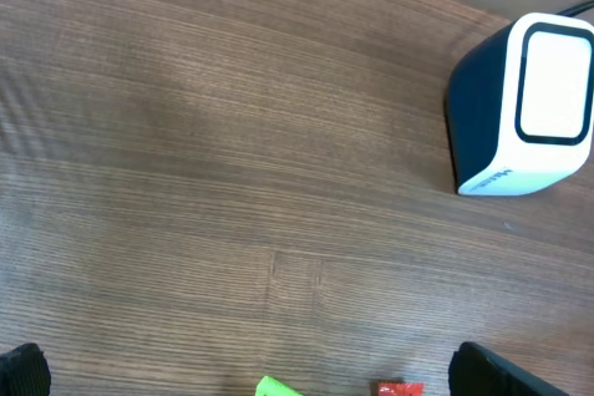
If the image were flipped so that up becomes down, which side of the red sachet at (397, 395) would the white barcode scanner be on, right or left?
right

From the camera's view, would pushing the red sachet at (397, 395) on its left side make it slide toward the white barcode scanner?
yes

